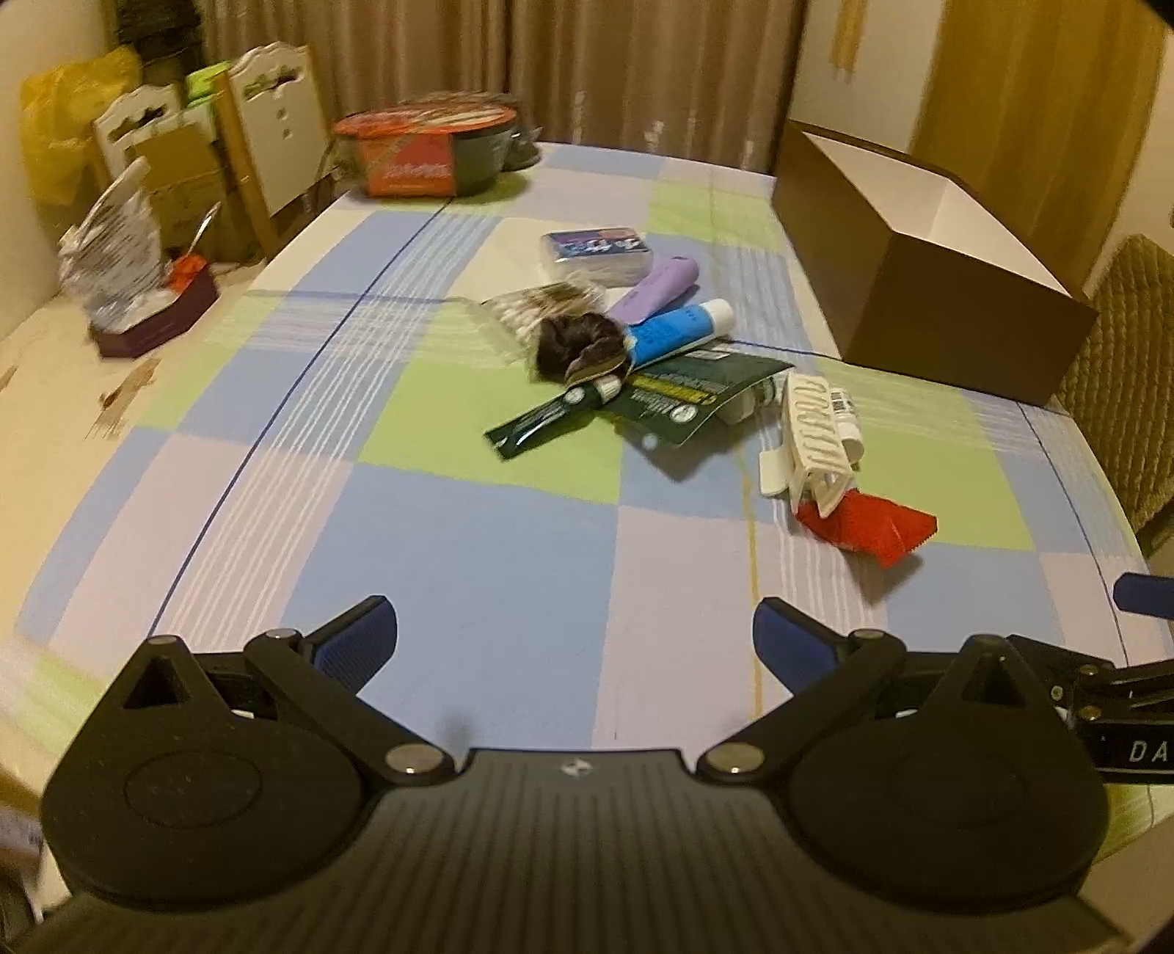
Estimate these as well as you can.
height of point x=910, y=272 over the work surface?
Approximately 3.5 inches

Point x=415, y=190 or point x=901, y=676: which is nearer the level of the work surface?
Point x=415, y=190

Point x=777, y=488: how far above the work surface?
Approximately 0.0 inches

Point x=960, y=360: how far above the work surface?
Approximately 1.1 inches

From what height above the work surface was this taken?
Approximately 8.8 inches

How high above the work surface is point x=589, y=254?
Approximately 1.0 inches

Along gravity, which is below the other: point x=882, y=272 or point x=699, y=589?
Point x=699, y=589

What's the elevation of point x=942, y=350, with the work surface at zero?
Approximately 1.2 inches

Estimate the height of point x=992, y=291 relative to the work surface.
Approximately 3.8 inches

